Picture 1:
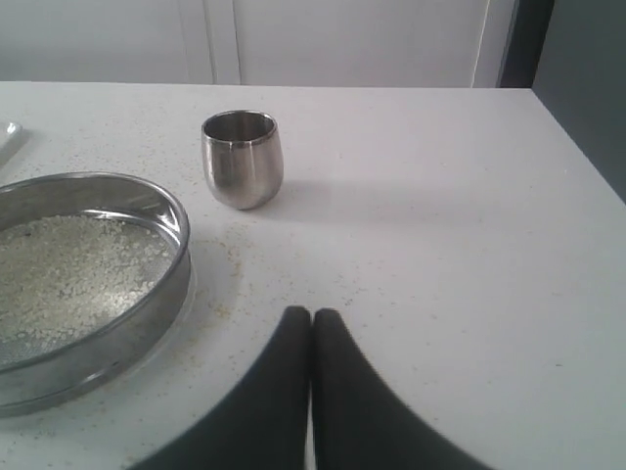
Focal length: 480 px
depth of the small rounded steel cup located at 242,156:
41.2 cm
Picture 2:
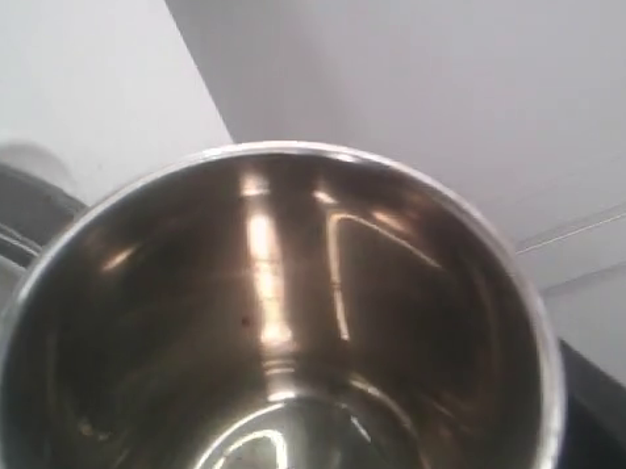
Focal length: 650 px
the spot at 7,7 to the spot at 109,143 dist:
9.6 cm
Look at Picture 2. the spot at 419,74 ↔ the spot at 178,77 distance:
46.8 cm
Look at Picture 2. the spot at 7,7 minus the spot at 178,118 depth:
-9.5 cm
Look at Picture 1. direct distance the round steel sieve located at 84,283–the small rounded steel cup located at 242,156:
16.1 cm
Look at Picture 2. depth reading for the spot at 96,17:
43.5 cm
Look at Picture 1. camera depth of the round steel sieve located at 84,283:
37.9 cm
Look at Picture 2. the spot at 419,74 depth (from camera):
87.3 cm
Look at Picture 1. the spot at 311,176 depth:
50.4 cm
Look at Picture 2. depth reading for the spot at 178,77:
48.8 cm
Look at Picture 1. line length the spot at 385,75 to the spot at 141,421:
91.5 cm
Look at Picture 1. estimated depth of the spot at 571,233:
41.9 cm
